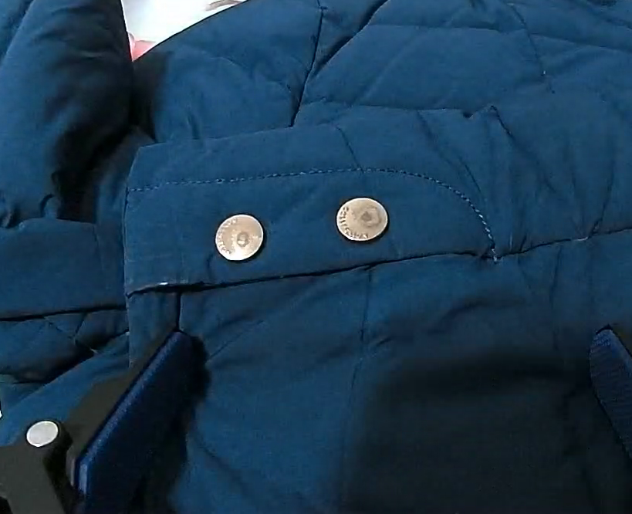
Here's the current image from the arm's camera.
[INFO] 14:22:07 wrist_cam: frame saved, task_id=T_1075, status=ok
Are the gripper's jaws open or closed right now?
The gripper is open, with its jaws spread well apart.
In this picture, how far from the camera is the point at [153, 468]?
0.096 m
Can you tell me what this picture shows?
A gripper's two blue-padded jaws are held over a dark blue quilted garment with two round metal snaps on a stitched flap.
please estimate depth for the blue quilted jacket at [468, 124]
0.134 m
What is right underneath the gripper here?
Dark blue quilted fabric
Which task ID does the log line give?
The task ID in the log line is T_1075.
